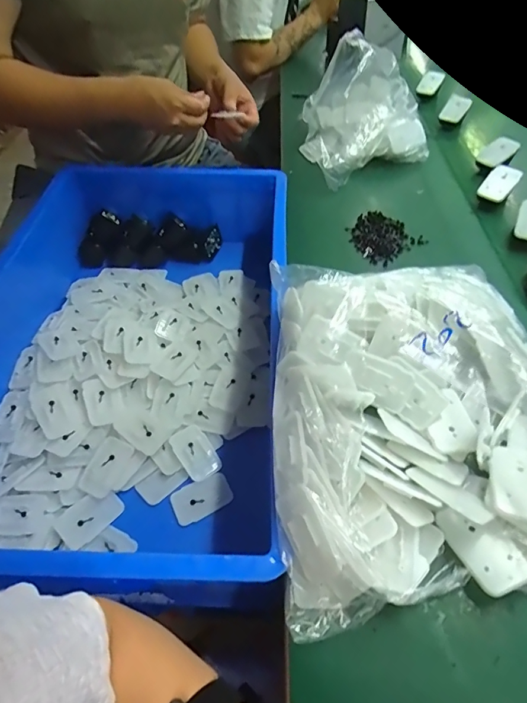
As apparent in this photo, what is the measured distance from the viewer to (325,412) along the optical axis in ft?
1.222

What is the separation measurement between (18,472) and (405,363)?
0.458 m

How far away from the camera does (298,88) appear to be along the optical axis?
92.2cm

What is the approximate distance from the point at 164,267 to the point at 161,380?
26.7cm

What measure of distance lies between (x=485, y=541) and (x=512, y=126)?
2.540ft

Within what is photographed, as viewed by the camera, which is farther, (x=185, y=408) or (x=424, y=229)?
(x=424, y=229)

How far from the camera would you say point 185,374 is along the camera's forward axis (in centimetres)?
57.4

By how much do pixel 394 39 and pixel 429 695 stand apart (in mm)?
1160

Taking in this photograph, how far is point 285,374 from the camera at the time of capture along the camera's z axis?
1.338ft

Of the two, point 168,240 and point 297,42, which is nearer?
point 168,240

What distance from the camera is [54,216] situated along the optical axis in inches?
24.73

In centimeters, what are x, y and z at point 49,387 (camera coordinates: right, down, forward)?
(-27.6, 4.6, 53.6)

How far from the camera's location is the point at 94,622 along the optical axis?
264mm

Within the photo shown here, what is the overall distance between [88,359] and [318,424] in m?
0.361

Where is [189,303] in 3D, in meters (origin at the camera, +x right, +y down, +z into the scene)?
(-0.120, -0.078, 0.669)

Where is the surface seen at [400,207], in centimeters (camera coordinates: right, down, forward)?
(21.9, -23.1, 66.4)

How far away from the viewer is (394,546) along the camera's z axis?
0.324m

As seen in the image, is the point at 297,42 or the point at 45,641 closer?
the point at 45,641

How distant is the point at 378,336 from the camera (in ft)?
1.325

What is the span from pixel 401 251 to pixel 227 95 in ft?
1.292

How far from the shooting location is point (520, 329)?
43.2cm

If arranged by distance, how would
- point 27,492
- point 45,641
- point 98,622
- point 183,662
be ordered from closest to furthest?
point 45,641 → point 98,622 → point 183,662 → point 27,492

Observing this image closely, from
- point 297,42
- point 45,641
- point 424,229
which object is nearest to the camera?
point 45,641
